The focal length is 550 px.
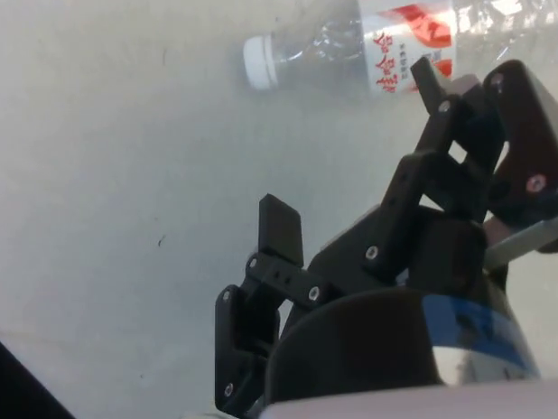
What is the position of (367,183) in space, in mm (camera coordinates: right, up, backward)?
(71, 21, -440)

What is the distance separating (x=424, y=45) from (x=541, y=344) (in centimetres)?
38.9

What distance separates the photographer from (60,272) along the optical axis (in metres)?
0.518

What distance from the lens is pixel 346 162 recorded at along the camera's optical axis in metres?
0.429

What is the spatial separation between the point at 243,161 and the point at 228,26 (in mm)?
105

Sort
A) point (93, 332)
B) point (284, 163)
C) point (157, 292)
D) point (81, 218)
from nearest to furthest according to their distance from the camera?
1. point (284, 163)
2. point (81, 218)
3. point (157, 292)
4. point (93, 332)

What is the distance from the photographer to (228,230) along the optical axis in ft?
1.567

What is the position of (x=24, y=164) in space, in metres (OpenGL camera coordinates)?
(-0.202, 0.035, -0.442)

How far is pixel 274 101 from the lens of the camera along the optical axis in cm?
39.8

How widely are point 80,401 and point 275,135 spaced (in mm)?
440

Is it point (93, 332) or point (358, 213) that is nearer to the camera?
point (358, 213)

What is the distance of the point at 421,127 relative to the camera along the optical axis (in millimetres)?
407

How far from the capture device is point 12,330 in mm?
578

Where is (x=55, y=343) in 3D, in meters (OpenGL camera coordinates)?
(-0.237, -0.143, -0.588)

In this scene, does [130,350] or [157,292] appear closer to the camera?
[157,292]

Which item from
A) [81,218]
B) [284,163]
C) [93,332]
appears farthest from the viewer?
[93,332]

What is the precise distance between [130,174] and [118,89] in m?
0.074

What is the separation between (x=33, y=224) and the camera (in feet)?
1.580

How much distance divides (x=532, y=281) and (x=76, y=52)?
425 mm

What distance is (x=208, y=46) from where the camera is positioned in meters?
0.374

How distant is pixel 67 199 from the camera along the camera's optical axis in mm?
463

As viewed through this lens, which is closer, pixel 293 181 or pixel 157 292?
pixel 293 181

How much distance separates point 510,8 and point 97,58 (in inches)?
10.35
